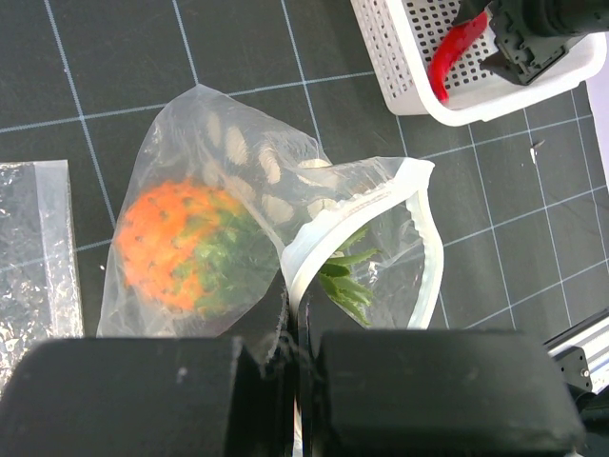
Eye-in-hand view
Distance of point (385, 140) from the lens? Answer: About 424 millimetres.
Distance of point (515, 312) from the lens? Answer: About 490 millimetres.
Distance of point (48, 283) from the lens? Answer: About 305 millimetres.
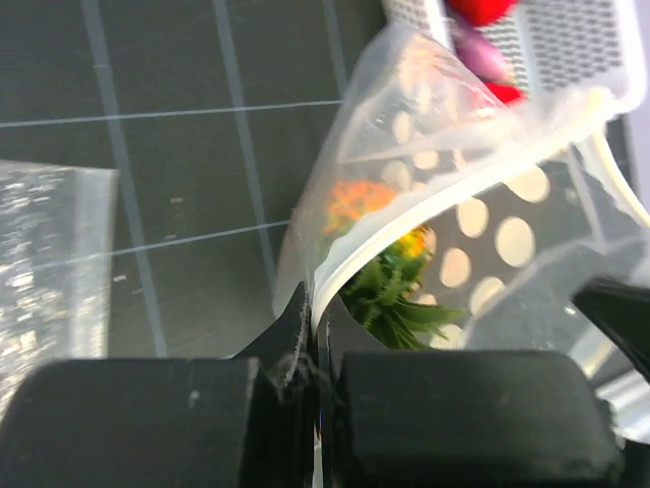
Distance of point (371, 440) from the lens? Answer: About 33 millimetres.
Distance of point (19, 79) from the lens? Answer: About 294 millimetres.
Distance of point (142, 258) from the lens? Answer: About 324 millimetres.
